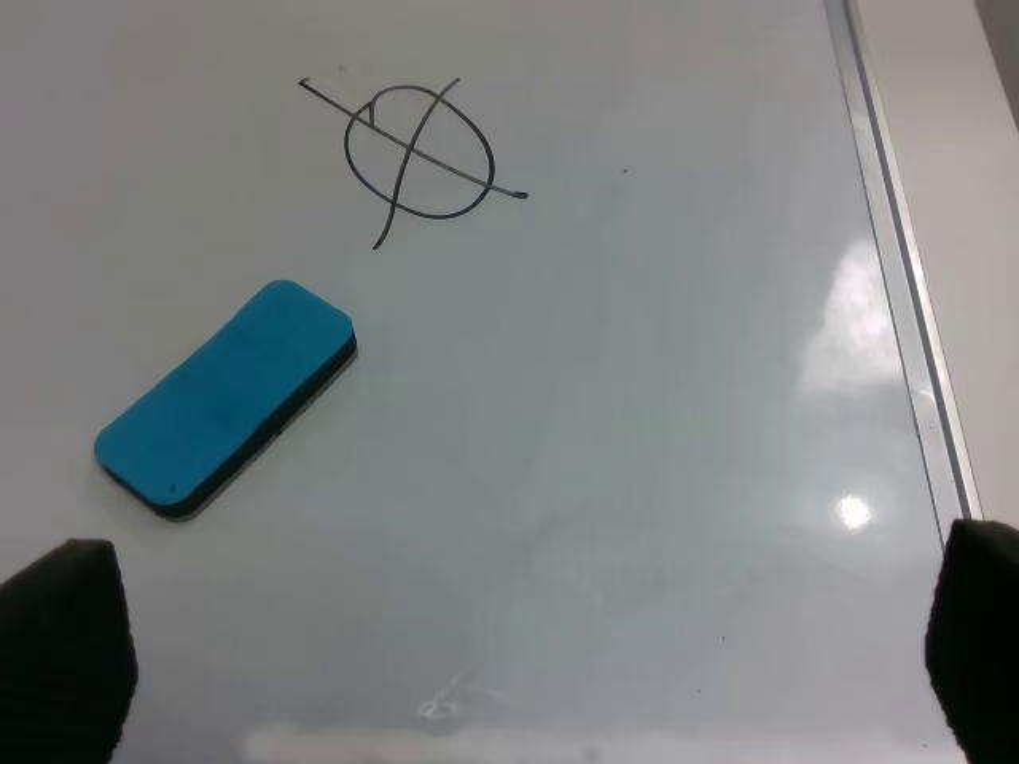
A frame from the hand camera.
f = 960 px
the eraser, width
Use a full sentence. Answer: The real-world width of the eraser is close to 5.1cm.
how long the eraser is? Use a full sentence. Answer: The estimated length of the eraser is 11.4cm.
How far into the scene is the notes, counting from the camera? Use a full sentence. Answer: The estimated depth of the notes from the camera is 49.5cm.
